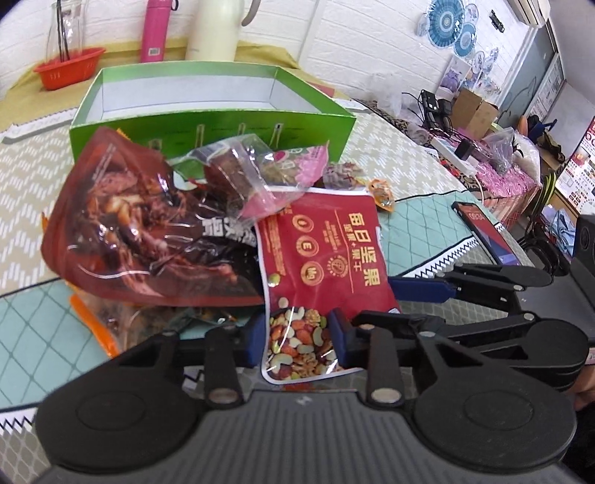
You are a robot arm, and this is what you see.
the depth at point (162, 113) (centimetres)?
I'd say 17.2 centimetres.
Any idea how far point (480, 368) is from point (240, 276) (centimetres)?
Somewhere around 12.6 centimetres.
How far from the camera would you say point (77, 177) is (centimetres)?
About 9.3 centimetres.
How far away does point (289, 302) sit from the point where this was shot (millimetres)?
Looks like 155 millimetres.
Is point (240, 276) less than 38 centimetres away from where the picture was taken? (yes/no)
yes
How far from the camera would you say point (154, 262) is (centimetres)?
About 11.6 centimetres from the camera.
